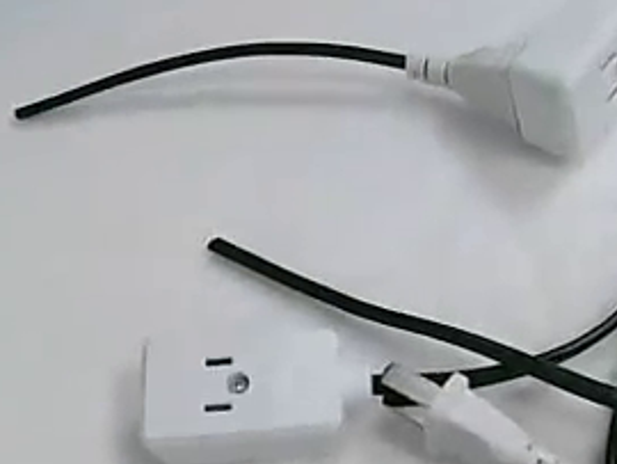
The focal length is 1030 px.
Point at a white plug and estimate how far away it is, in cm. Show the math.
Location: (561, 81)
Endpoints: (536, 24), (587, 149)
Size in pixels = √((587 − 536)² + (149 − 24)²) = 135 px
Real size ≈ 3.6 cm
Depth = focal length × real size ÷ size in pixels = 1030 × 3.6 ÷ 135 = 27.5 cm
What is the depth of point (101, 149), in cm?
31.5
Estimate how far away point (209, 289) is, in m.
0.286
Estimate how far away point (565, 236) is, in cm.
27.6
